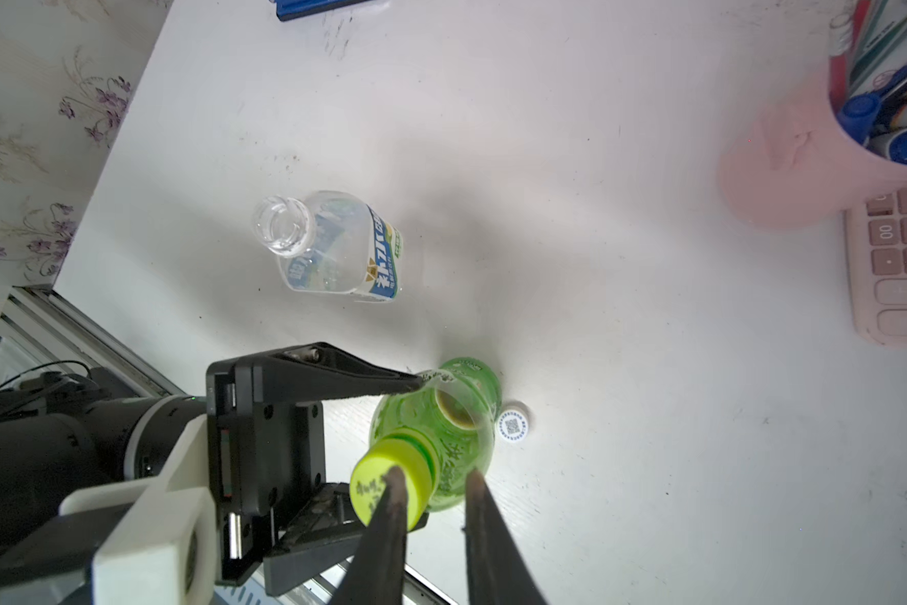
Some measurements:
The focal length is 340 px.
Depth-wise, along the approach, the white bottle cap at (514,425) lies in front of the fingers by 181 mm.
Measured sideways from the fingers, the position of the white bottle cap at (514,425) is 79 mm to the right.
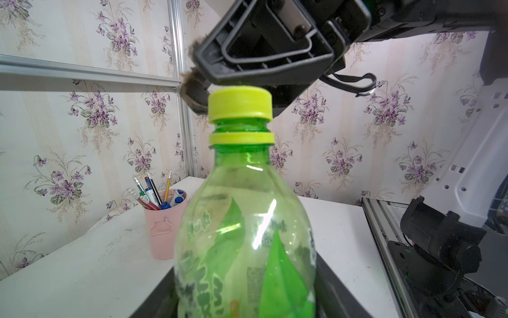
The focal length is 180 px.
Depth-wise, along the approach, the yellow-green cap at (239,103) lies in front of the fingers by 11 mm.
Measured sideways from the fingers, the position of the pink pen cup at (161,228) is 185 mm to the left.
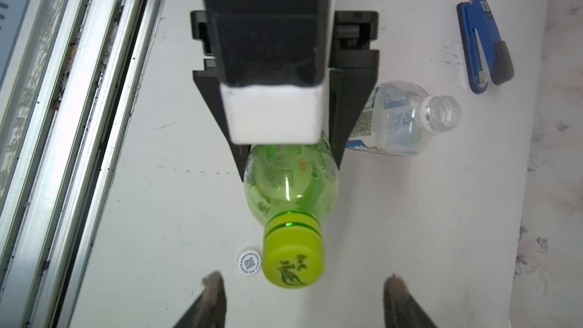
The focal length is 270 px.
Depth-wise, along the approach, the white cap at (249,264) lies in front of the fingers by 179 mm.
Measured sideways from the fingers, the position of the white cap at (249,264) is 69 mm to the left.
